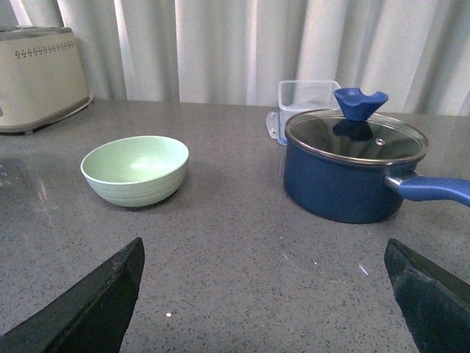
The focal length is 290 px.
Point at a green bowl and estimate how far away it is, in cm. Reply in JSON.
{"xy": [134, 172], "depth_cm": 43.7}
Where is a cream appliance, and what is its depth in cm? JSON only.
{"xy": [42, 80], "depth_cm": 61.3}
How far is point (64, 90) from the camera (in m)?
0.679
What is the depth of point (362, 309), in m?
0.255
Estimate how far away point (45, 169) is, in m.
0.475
